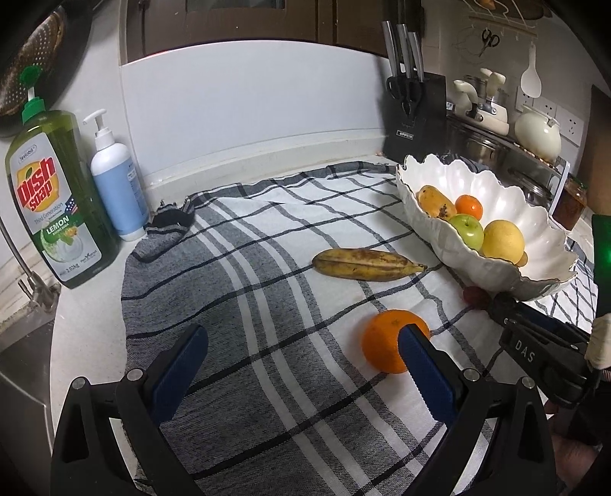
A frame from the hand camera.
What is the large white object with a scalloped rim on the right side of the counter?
A fruit bowl
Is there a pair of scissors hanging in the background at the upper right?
Yes, there is.
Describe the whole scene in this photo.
A kitchen counter is covered with a grey and white striped cloth, with fruit lying on it and more fruit in a white scalloped bowl. Two pump bottles stand by the sink on the left, and a knife block and a shelf of kitchenware are at the back right. Black gripper jaws with blue pads reach in from the bottom.
Compare the depth of the orange at column 382, row 343 and the knife block at column 417, row 115; which is closer to the camera?
The orange is nearer.
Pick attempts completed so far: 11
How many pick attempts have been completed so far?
So far, 11 pick attempts have been completed.
What's the z-distance of the spotted banana at column 366, row 263 from the camera?
0.201 m, roughly.
